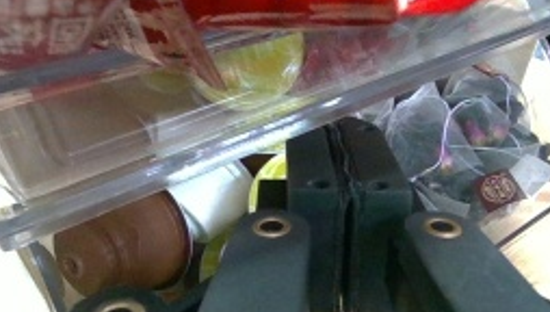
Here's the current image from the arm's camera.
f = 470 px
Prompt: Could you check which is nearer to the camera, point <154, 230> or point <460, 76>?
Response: point <154, 230>

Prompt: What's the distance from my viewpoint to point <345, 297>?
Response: approx. 0.088 m

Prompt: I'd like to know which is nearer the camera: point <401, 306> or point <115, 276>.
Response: point <401, 306>

